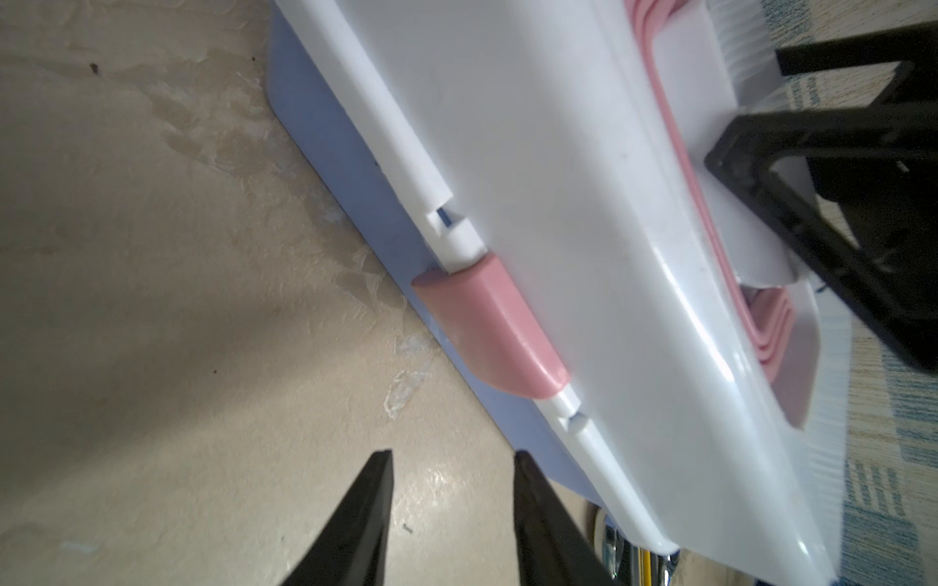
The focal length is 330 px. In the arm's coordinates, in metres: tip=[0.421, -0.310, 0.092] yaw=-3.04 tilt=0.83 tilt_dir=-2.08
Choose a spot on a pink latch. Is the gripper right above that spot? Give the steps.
Pink latch: at (487, 330)
Going straight down, the gripper lands at: (365, 425)
Error right in the image ≈ 0.008 m
Error up in the image ≈ 0.037 m
Image right, in the arm's axes = (cos(yaw), sin(yaw)) = (cos(-3.04), sin(-3.04)) = (-0.995, -0.101)
Image up, in the arm's axes = (-sin(yaw), cos(yaw)) = (0.101, -0.995)
Move = error right · image right + error up · image up = 0.008 · (-0.995, -0.101) + 0.037 · (0.101, -0.995) = (-0.004, -0.038) m
Goal = tip + move = (0.421, -0.310) + (-0.004, -0.038) = (0.417, -0.348) m
Length of the move = √((-0.004)² + (-0.038)²) = 0.038 m
Lined up (within 0.02 m)? 0.038 ≥ 0.02, so no
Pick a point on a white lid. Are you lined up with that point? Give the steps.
White lid: at (558, 177)
Going straight down, the gripper lands at: (365, 425)
Error right in the image ≈ 0.000 m
Error up in the image ≈ 0.065 m
Image right, in the arm's axes = (cos(yaw), sin(yaw)) = (cos(-3.04), sin(-3.04)) = (-0.995, -0.101)
Image up, in the arm's axes = (-sin(yaw), cos(yaw)) = (0.101, -0.995)
Move = error right · image right + error up · image up = 0.000 · (-0.995, -0.101) + 0.065 · (0.101, -0.995) = (0.007, -0.065) m
Goal = tip + move = (0.421, -0.310) + (0.007, -0.065) = (0.428, -0.375) m
Length of the move = √(0.007² + (-0.065)²) = 0.065 m
Lined up (within 0.02 m)? 0.065 ≥ 0.02, so no
